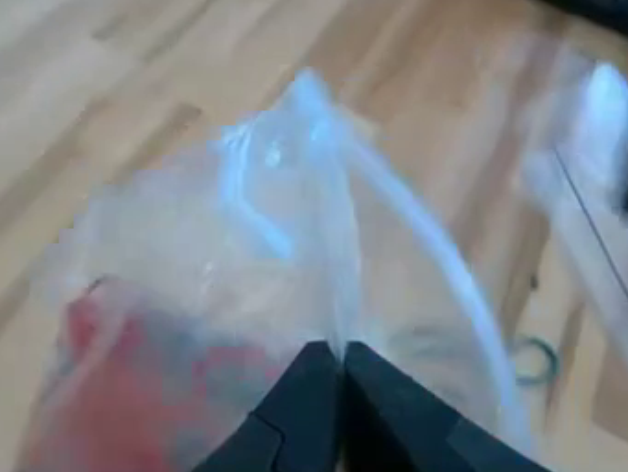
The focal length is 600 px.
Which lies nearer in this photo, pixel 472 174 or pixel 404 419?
pixel 404 419

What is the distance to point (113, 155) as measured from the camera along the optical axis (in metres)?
0.37

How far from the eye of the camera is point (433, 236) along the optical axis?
378mm

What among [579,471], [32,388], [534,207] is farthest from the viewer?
[534,207]

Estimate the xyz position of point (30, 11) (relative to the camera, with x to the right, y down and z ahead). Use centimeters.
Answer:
(-20.6, -16.2, 42.6)

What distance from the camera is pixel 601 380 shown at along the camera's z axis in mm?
341

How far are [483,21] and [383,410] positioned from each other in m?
0.50

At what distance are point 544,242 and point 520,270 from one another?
0.101 feet

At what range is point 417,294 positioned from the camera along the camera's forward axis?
13.89 inches

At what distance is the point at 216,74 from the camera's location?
0.42 meters

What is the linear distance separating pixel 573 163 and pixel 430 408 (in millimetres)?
404

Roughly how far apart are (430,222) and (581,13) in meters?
0.28

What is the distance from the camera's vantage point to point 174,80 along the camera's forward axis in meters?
0.41

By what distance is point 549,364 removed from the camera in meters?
0.34

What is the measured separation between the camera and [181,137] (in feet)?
1.27

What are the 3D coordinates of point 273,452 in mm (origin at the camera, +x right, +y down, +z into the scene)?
(-4, 24, 64)

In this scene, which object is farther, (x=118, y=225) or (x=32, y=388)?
(x=118, y=225)

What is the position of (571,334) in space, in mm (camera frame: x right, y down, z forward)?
(149, 58, 355)

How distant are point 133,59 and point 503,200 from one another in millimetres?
272

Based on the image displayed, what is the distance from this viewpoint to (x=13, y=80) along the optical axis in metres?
0.39

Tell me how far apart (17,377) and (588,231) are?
13.94 inches

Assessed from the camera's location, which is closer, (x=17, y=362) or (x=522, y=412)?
(x=17, y=362)

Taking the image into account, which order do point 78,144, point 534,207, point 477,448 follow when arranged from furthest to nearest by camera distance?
point 534,207 → point 78,144 → point 477,448
